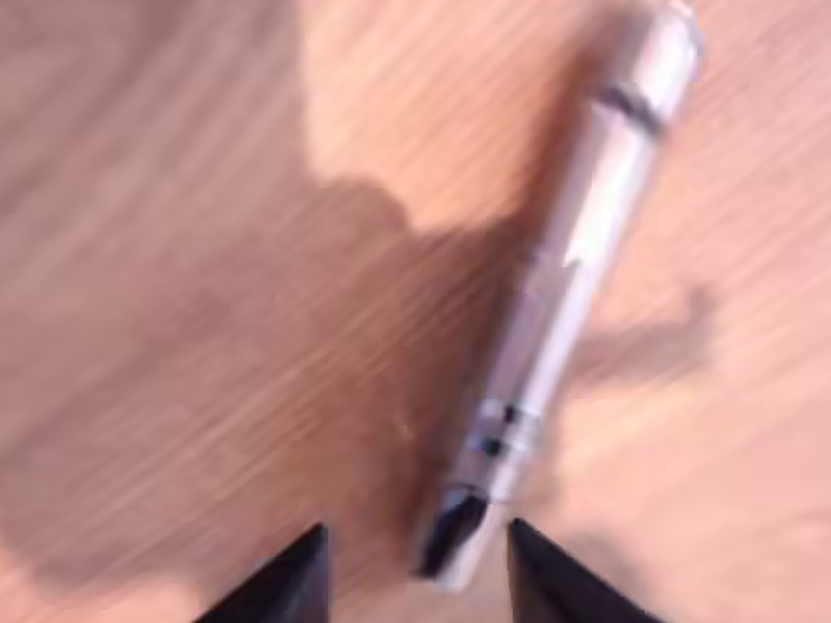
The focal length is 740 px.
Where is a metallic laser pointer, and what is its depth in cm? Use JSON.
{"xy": [635, 104], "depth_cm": 13.2}
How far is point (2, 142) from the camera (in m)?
0.128
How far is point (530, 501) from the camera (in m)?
0.160
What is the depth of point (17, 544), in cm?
14.7
